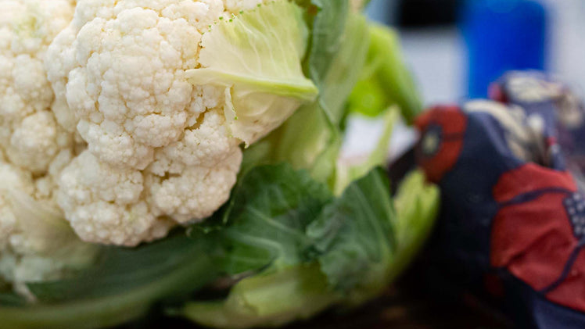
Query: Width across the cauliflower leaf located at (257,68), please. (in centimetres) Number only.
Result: 4.8
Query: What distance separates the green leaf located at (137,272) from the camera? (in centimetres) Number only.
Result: 36.2
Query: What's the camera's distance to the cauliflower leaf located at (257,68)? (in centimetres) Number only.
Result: 32.9
